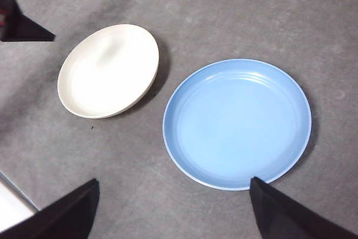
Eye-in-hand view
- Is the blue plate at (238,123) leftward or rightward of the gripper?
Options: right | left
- right
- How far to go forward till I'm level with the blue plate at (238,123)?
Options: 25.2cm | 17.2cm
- 25.2cm
